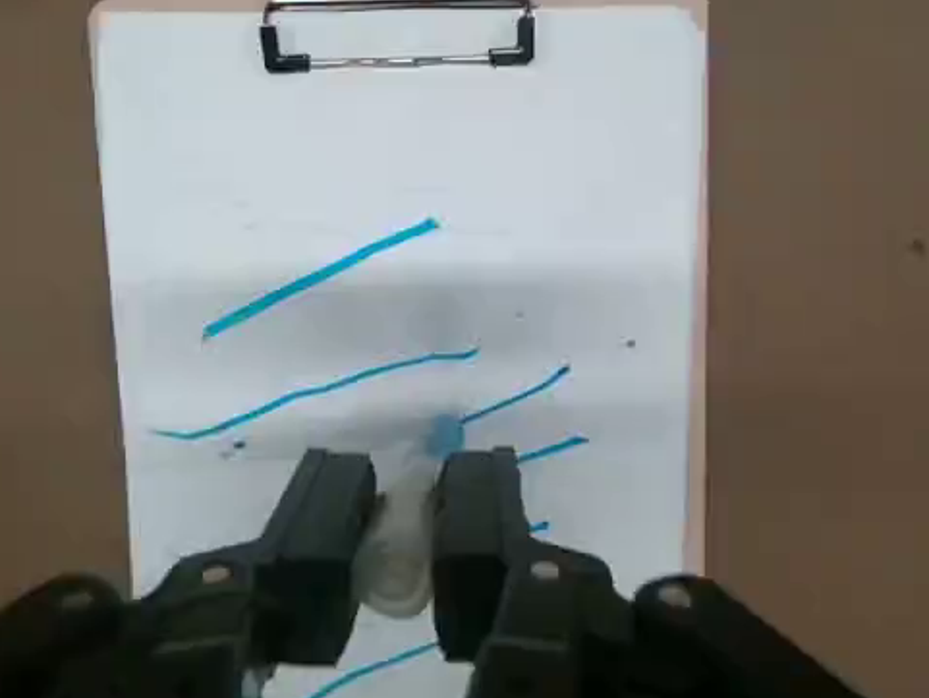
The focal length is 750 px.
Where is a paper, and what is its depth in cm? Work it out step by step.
Position in the image: (358, 258)
Edge pixels: (112, 299), (694, 299)
Apparent size = 694 - 112 = 582 px
Physical size: about 21.7 cm
Distance from the camera = focal length * physical size / apparent size = 750 * 21.7 / 582 = 28.0 cm
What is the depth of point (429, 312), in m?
0.278
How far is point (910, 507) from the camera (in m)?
0.296
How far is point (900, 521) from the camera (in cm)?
29.6
